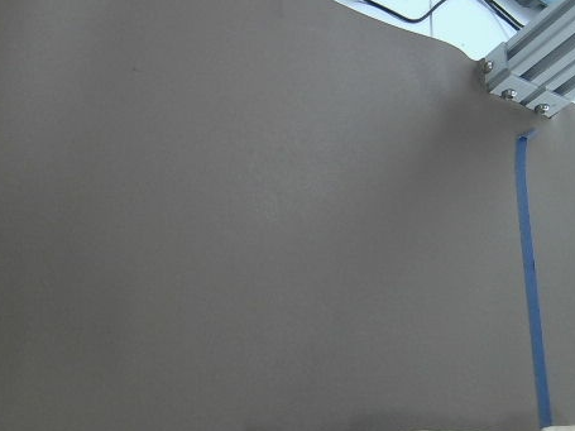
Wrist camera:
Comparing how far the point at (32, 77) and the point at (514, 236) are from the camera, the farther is the point at (514, 236).
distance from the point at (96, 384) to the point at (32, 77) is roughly 15.9 centimetres
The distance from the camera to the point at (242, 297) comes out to 29.9 centimetres.
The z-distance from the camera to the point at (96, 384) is 25.2 centimetres.
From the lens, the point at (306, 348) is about 30.3 centimetres away.
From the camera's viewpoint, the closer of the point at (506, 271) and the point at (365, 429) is the point at (365, 429).
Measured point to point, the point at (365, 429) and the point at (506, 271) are 15.5 centimetres apart.
